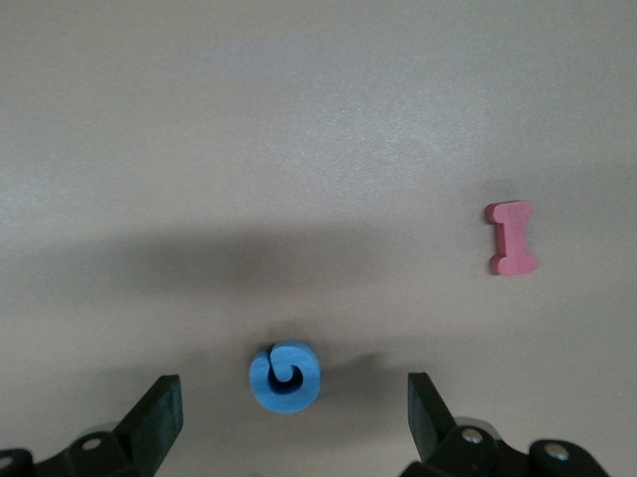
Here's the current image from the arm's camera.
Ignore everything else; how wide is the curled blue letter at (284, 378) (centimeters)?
3.2
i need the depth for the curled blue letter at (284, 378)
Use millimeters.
169
